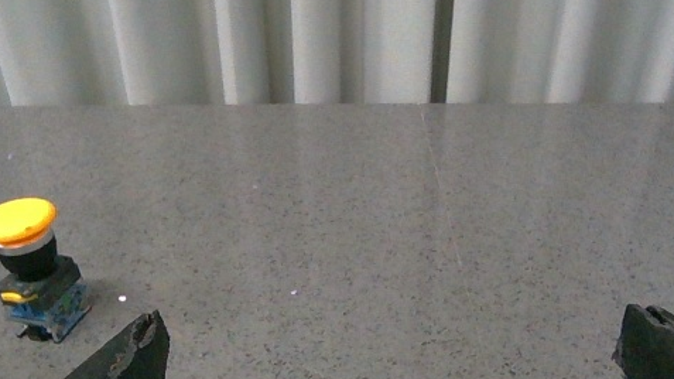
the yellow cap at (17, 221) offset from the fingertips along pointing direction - 17.0 cm
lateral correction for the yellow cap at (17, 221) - left
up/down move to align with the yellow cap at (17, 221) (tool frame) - 8.5 cm down
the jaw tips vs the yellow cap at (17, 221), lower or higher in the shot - lower
